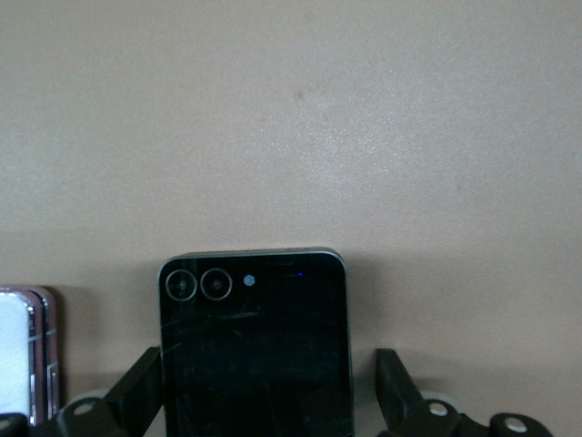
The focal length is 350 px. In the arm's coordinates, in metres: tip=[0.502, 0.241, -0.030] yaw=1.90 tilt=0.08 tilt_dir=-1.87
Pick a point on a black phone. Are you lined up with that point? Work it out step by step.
Black phone: pixel (255, 346)
Where the gripper would land: (271, 355)
Offset right in the image ≈ -0.001 m
Offset up in the image ≈ 0.019 m
Image right, in the arm's axes = (cos(yaw), sin(yaw)) = (cos(1.90), sin(1.90)) = (-0.323, 0.946)
Image up, in the arm's axes = (-sin(yaw), cos(yaw)) = (-0.946, -0.323)
Move = offset right × image right + offset up × image up = -0.001 × (-0.323, 0.946) + 0.019 × (-0.946, -0.323) = (-0.018, -0.007) m
Target = tip + move = (0.502, 0.241) + (-0.018, -0.007) = (0.484, 0.234) m
Distance to move = √((-0.018)² + (-0.007)²) = 0.019 m
Lined up (within 0.02 m)? 0.019 < 0.02, so yes
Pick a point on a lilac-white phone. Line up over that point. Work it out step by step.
Lilac-white phone: pixel (27, 350)
Where the gripper would land: (271, 355)
Offset right in the image ≈ -0.087 m
Offset up in the image ≈ 0.017 m
Image right, in the arm's axes = (cos(yaw), sin(yaw)) = (cos(1.90), sin(1.90)) = (-0.323, 0.946)
Image up, in the arm's axes = (-sin(yaw), cos(yaw)) = (-0.946, -0.323)
Move = offset right × image right + offset up × image up = -0.087 × (-0.323, 0.946) + 0.017 × (-0.946, -0.323) = (0.012, -0.088) m
Target = tip + move = (0.502, 0.241) + (0.012, -0.088) = (0.514, 0.153) m
Distance to move = √(0.012² + (-0.088)²) = 0.089 m
Already lined up (within 0.02 m)? 0.089 ≥ 0.02, so no
